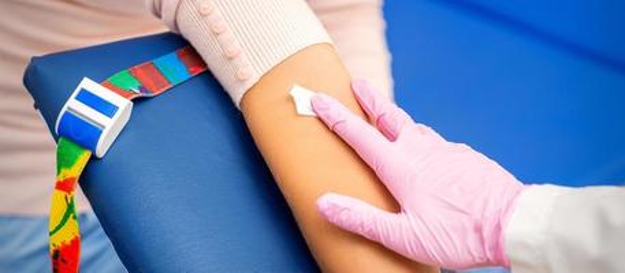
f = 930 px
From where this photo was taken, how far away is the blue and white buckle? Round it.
Depth: 61 centimeters.
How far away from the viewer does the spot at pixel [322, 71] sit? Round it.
I'd estimate 66 centimeters.
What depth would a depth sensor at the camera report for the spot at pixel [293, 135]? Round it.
Close to 63 centimeters.
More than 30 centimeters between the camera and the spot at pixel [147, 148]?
yes
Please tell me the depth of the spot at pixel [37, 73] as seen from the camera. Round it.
It's about 65 centimeters away.
